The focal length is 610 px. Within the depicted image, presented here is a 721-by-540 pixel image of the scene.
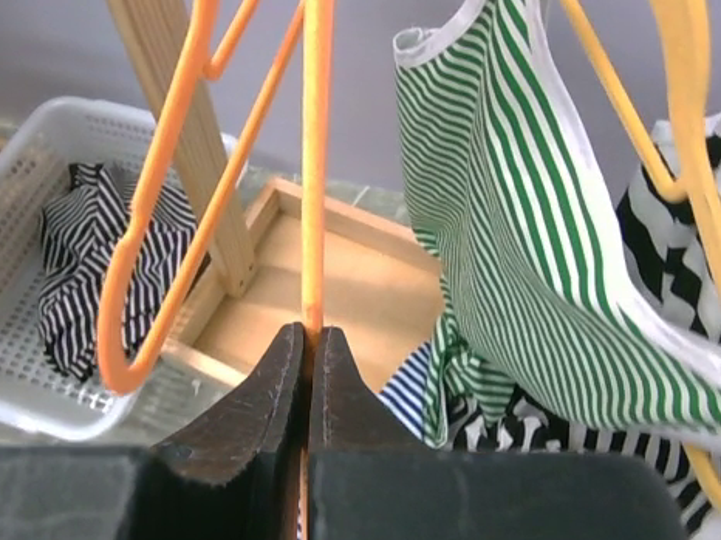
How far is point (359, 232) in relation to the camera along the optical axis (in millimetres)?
688

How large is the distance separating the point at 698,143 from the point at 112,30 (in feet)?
1.944

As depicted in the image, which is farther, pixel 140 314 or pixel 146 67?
pixel 140 314

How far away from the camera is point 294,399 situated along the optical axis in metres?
0.099

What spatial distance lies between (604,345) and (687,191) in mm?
98

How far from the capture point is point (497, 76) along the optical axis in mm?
333

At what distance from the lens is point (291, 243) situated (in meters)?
0.707

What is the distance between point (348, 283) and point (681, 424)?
0.450 m

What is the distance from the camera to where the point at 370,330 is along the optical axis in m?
0.658

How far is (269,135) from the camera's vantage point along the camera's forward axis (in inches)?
28.62

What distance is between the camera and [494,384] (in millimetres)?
545

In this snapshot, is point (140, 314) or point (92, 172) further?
point (92, 172)

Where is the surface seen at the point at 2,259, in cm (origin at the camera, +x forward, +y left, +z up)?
(65.5, 40.0, 1.2)

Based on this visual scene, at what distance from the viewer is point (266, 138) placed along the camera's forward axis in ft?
2.399

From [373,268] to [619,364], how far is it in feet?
1.370

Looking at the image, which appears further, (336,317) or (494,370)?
(336,317)

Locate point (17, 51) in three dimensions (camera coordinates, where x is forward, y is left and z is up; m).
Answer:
(0.687, 0.403, 0.256)
